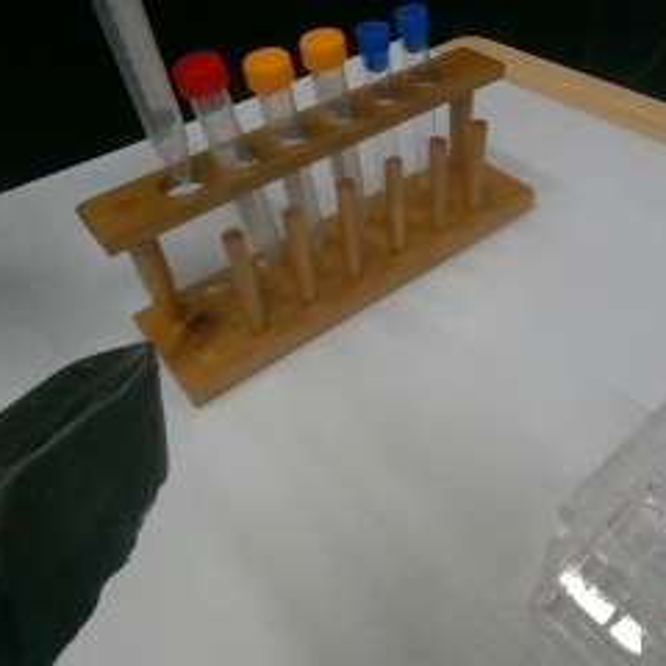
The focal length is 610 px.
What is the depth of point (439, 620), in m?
0.22
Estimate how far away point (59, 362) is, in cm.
31.6
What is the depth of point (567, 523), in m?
0.17
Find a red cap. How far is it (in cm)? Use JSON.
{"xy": [198, 70], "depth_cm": 24.6}
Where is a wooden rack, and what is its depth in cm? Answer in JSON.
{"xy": [223, 326], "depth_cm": 30.7}
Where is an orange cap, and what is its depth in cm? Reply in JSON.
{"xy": [320, 45], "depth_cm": 27.4}
